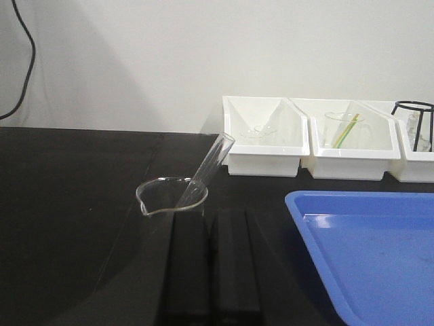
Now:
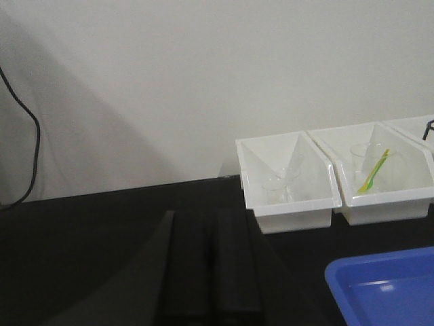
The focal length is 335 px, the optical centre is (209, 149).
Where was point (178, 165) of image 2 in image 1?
[163, 114]
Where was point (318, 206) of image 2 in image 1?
[288, 152]
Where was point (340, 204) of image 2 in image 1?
[307, 153]
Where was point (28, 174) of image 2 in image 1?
[15, 98]
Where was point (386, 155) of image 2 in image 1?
[355, 120]
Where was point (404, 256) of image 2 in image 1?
[356, 195]
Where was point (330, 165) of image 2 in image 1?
[305, 119]
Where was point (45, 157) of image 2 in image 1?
[35, 84]
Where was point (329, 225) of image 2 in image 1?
[294, 175]
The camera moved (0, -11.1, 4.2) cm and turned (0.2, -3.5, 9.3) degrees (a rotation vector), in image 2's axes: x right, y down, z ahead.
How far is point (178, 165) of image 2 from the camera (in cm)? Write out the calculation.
In image 1: (163, 114)
Lens distortion: small
Without the rotation = (163, 114) rotated by (-0.2, 3.5, -9.3) degrees = (179, 122)
Disparity in y = 122 − 165 = -43 px
Pixels from centre = 122 − 149 = -27 px
Depth = (focal length × move down − pixels from centre × move ahead) / disparity = (335 × (-11.1) − (-27) × 4.2) / (-43) = (-3718.5 − (-113.4)) / (-43) = -3605.1 / (-43) = 83.8 cm
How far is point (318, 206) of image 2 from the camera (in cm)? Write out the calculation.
In image 1: (288, 152)
Lens distortion: small
Without the rotation = (288, 152) rotated by (-0.2, 3.5, -9.3) degrees = (309, 139)
Disparity in y = 139 − 206 = -67 px
Pixels from centre = 139 − 149 = -10 px
Depth = (focal length × move down − pixels from centre × move ahead) / disparity = (335 × (-11.1) − (-10) × 4.2) / (-67) = (-3718.5 − (-42)) / (-67) = -3676.5 / (-67) = 54.9 cm
